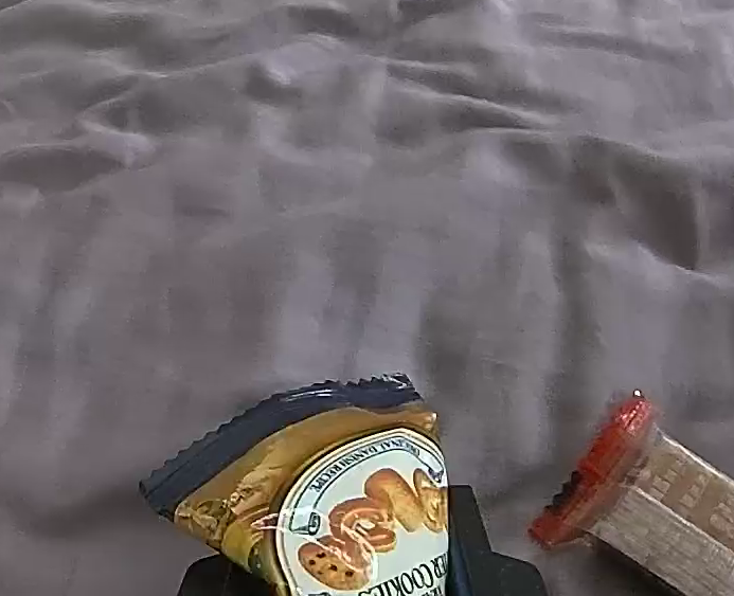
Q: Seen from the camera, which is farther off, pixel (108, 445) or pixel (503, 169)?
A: Pixel (503, 169).
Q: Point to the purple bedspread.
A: (354, 102)
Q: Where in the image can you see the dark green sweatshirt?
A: Dark green sweatshirt not found.
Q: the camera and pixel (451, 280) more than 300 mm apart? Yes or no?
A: No.
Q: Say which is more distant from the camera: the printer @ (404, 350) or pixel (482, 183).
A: Printer not visible.
